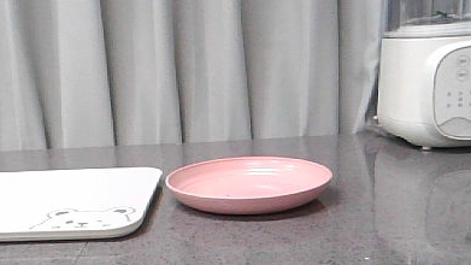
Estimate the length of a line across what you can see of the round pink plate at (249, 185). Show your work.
True span ≈ 19.3 cm
Endpoints: (166, 185), (327, 185)
Apparent span = 327 - 166 = 161 px
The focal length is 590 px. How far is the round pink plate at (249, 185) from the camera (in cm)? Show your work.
Depth = focal length * true span / apparent span = 590 * 19.3 / 161 = 70.7 cm
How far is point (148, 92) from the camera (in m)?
1.11
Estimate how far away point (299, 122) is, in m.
1.10
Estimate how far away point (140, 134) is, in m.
1.14
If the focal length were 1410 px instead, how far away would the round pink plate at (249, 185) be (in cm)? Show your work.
Depth = focal length * true span / apparent span = 1410 * 19.3 / 161 = 169.0 cm
